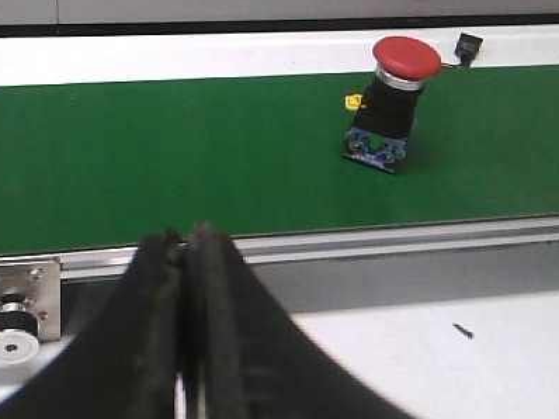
- Assess: is the red button too wide for a finger spread of 90 millimetres? (yes/no)
= No.
- Which lateral direction should the red button be displaced in so that it is horizontally centred in the frame, the camera remaining stationary?
= left
